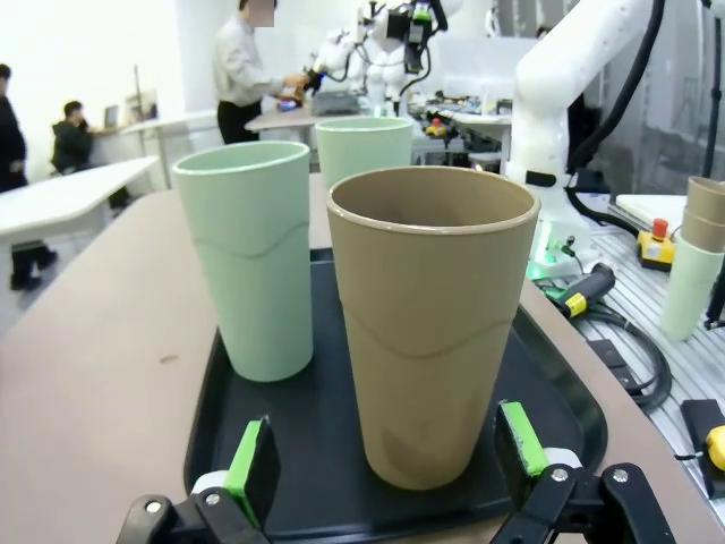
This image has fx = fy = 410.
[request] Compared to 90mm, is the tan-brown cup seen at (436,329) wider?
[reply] no
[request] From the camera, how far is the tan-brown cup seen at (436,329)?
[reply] 0.145m
